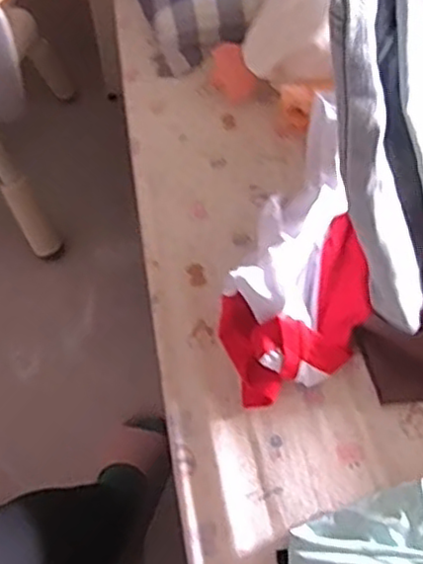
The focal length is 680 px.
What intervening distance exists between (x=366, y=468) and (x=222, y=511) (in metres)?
0.136

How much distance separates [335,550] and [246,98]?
1.748 feet

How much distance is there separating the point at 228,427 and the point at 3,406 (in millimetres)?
1238

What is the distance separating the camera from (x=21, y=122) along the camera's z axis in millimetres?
1465

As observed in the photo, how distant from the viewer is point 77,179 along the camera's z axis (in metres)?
1.576

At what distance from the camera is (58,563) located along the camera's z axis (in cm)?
104.8

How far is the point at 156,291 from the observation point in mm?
760

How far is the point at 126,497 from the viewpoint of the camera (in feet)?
3.522

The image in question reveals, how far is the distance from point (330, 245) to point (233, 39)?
1.162 feet

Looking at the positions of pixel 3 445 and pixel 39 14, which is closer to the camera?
pixel 39 14

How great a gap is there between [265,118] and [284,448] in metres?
0.409

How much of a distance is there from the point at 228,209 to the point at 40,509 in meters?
0.599

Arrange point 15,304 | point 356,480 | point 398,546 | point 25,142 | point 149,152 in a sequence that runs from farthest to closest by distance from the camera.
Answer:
point 15,304 → point 25,142 → point 149,152 → point 356,480 → point 398,546

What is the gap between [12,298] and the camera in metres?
1.656

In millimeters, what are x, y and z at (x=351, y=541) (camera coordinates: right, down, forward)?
(117, 215, 585)

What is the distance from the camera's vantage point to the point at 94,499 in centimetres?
107.9

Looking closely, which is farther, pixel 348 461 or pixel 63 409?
pixel 63 409

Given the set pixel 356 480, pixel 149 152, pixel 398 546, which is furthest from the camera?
pixel 149 152

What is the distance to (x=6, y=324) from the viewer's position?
1.683m

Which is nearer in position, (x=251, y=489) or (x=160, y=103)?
(x=251, y=489)

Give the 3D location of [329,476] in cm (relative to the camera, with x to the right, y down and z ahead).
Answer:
(10.8, 17.6, 63.5)

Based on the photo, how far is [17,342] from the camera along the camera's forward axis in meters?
1.710

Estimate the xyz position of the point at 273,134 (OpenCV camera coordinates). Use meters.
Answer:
(0.077, -0.184, 0.830)
